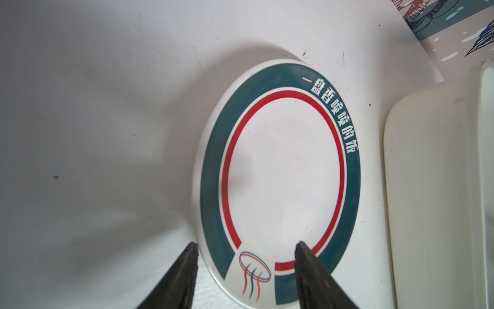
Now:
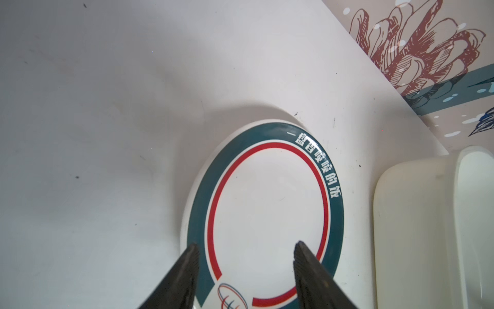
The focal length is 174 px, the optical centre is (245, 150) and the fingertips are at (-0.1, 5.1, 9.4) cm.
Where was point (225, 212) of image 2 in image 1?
[238, 180]
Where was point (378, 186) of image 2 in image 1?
[387, 121]
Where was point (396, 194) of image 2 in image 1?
[410, 126]
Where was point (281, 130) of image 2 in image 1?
[287, 73]
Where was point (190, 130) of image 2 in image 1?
[185, 88]
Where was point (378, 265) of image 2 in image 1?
[391, 198]
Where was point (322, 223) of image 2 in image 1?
[339, 172]
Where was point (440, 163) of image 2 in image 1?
[459, 86]
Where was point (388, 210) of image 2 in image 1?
[401, 144]
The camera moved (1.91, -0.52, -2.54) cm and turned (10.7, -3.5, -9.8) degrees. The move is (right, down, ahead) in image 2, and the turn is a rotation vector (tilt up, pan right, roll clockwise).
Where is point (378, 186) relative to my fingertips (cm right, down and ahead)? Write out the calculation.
Same point in image 1: (387, 121)
Lens distortion: small
Without the rotation = (387, 121) rotated by (-10.7, 3.5, 9.8) degrees = (406, 180)
Shift in x = 406 - 378 = 28 px
Pixels from centre = 406 - 245 = 161 px
Depth = (focal length × move right - pixels from centre × move ahead) / shift = (174 × 1.91 - 161 × (-2.54)) / 28 = (332.34 - (-408.94)) / 28 = 741.28 / 28 = 26.5 cm
Right of the camera ≈ 20.2 cm
Down from the camera ≈ 5.1 cm
From the fingertips = (right, down, depth) - fingertips = (20.2, 5.1, 26.5) - (-0.1, 5.1, 9.4) = (20.3, 0.0, 17.1) cm
Between the fingers? no
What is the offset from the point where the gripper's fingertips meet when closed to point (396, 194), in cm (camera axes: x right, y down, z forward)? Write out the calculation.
Same point in image 1: (410, 126)
Lens distortion: small
Without the rotation = (410, 126) rotated by (-10.7, 3.5, 9.8) degrees = (432, 189)
Shift in x = 432 - 396 = 36 px
Pixels from centre = 432 - 245 = 187 px
Depth = (focal length × move right - pixels from centre × move ahead) / shift = (174 × 1.91 - 187 × (-2.54)) / 36 = (332.34 - (-474.98)) / 36 = 807.32 / 36 = 22.4 cm
Right of the camera ≈ 19.5 cm
Down from the camera ≈ 5.2 cm
From the fingertips = (right, down, depth) - fingertips = (19.5, 5.2, 22.4) - (-0.1, 5.1, 9.4) = (19.6, 0.1, 13.0) cm
Between the fingers? no
